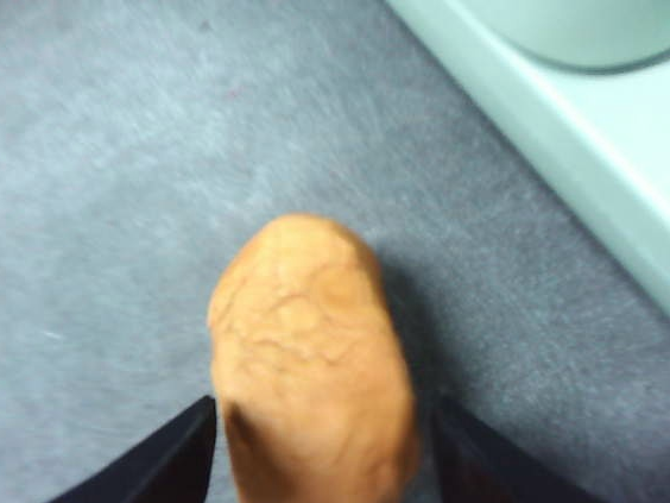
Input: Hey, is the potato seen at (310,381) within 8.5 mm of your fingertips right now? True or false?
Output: false
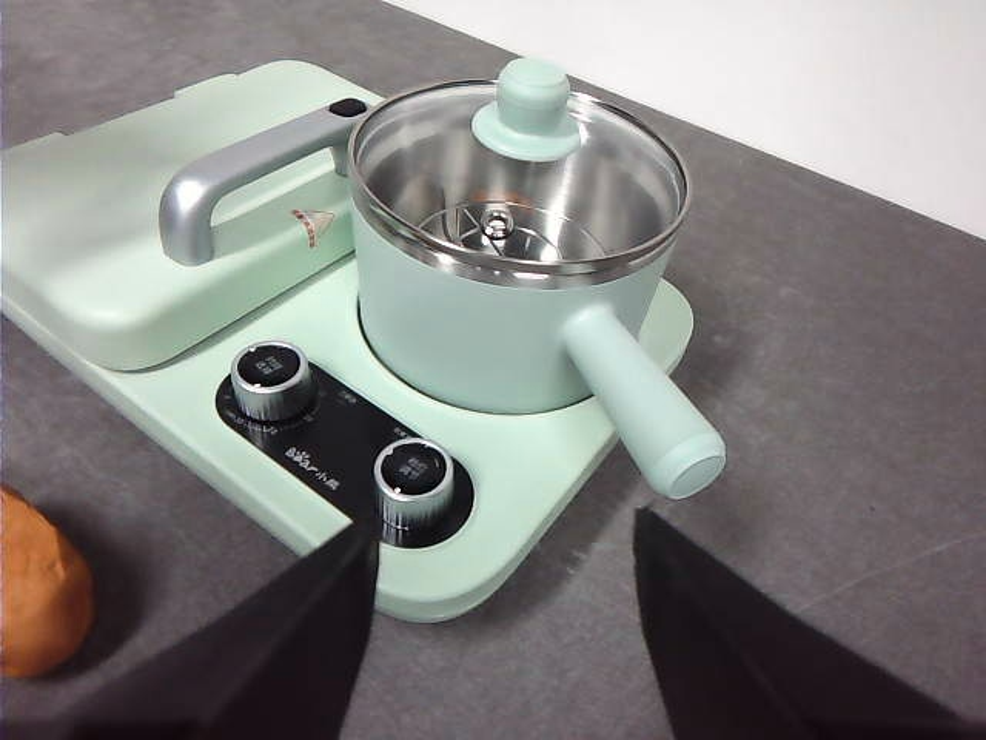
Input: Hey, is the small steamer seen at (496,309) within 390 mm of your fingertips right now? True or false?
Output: true
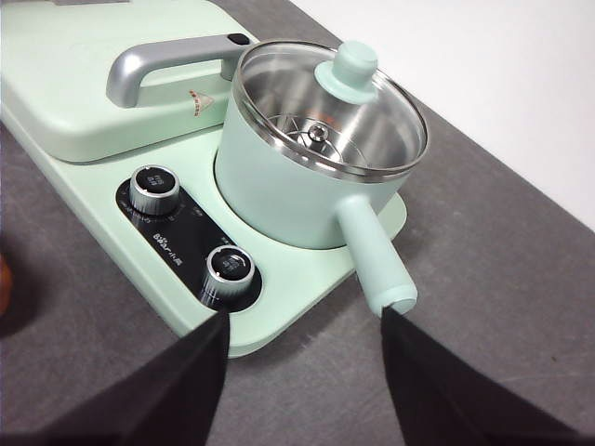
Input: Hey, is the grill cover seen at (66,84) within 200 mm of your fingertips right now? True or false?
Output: false
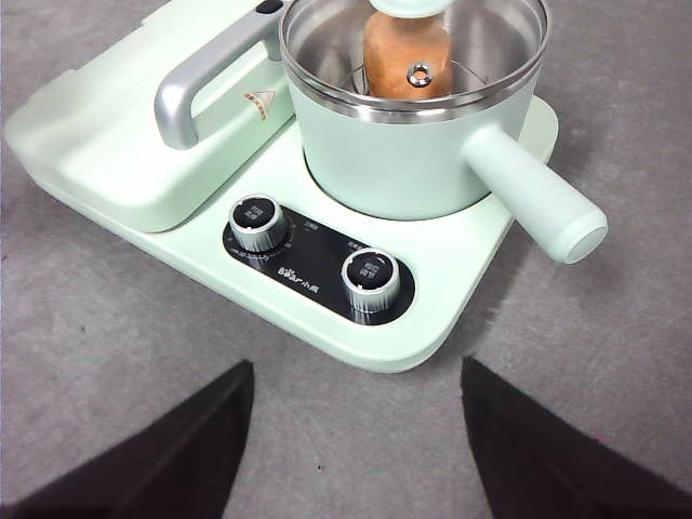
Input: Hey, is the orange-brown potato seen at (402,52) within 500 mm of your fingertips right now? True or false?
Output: true
